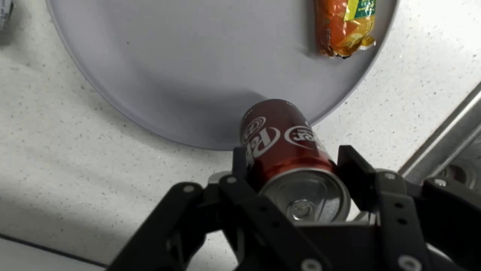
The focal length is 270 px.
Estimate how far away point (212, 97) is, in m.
0.253
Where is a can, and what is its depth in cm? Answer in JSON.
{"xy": [277, 139], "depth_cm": 15.9}
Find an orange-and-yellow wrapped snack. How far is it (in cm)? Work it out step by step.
Location: (344, 28)
Edges: (316, 29), (372, 29)
Size in pixels = 372 - 316 = 56 px
Real size ≈ 4.2 cm
Depth = focal length * real size / size in pixels = 270 * 4.2 / 56 = 20.2 cm
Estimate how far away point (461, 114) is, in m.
0.277
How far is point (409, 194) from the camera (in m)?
0.117
